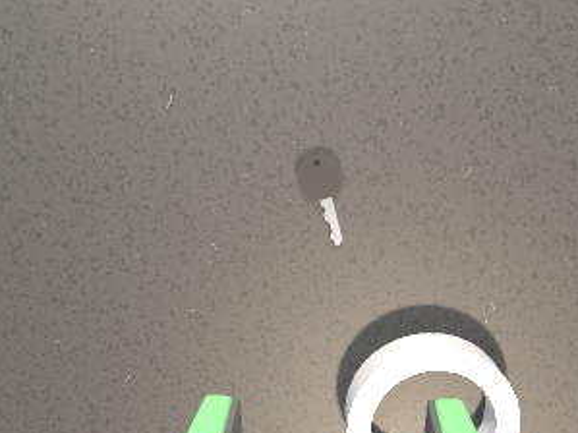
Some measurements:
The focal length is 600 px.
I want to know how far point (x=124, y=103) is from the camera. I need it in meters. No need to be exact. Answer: about 0.34 meters
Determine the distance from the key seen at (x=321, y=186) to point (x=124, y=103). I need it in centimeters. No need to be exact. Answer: about 12 centimeters
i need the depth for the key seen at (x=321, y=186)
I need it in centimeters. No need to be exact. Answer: about 34 centimeters
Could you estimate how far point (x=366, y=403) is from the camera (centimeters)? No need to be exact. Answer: about 34 centimeters
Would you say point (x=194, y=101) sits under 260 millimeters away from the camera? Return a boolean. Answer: false
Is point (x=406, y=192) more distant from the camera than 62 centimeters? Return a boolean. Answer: false
